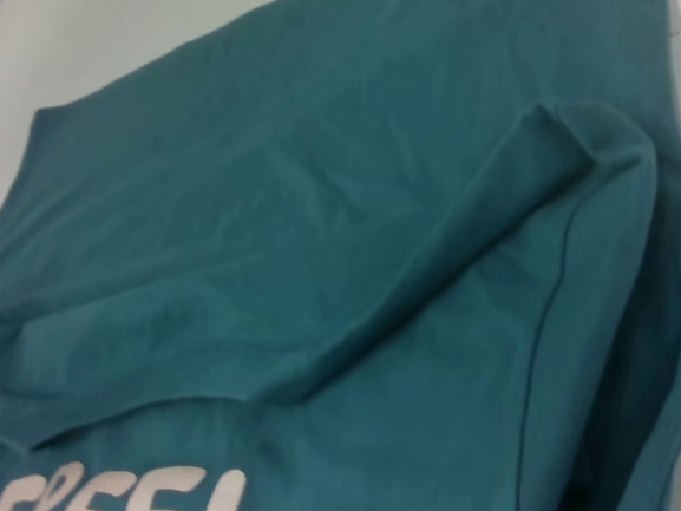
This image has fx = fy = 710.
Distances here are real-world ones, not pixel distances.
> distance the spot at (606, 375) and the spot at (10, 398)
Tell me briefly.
roughly 350 millimeters
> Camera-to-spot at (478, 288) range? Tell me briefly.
Its depth is about 286 millimeters.
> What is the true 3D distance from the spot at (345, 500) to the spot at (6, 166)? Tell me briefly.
They're about 556 millimeters apart.
